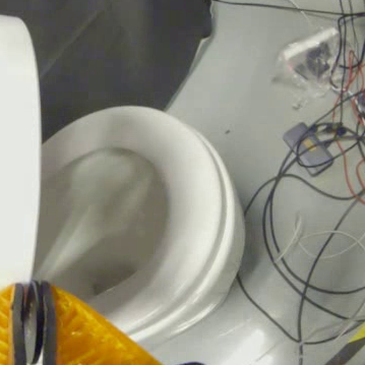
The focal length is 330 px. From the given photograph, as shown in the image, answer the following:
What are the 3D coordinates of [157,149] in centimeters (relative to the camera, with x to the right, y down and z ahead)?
(-2.6, -3.8, 34.2)

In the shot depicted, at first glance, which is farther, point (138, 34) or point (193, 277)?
point (138, 34)

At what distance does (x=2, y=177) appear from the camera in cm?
11.9

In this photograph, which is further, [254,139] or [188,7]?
[188,7]

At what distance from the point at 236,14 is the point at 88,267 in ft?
3.158

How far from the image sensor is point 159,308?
27.2 cm

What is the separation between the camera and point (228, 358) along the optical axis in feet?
1.758

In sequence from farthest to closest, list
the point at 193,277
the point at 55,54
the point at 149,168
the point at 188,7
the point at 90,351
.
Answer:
the point at 188,7 → the point at 55,54 → the point at 149,168 → the point at 193,277 → the point at 90,351

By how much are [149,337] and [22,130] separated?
256 mm

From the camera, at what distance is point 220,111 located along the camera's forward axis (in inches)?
32.38

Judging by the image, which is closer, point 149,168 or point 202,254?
point 202,254

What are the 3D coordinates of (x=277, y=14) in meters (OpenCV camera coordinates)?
(0.360, -0.556, 0.898)

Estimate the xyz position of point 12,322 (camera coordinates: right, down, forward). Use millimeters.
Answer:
(-52, 57, 95)

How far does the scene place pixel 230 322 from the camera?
0.575 metres

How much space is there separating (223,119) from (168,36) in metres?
0.294

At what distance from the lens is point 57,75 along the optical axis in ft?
2.170

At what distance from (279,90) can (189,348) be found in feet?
2.192

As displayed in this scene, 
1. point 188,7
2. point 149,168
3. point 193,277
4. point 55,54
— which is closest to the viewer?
point 193,277

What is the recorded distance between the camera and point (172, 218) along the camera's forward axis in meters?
0.305

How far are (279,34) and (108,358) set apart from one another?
98.9 cm

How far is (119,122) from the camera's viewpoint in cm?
38.3

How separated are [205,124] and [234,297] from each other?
18.15 inches

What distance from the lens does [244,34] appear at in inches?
36.04
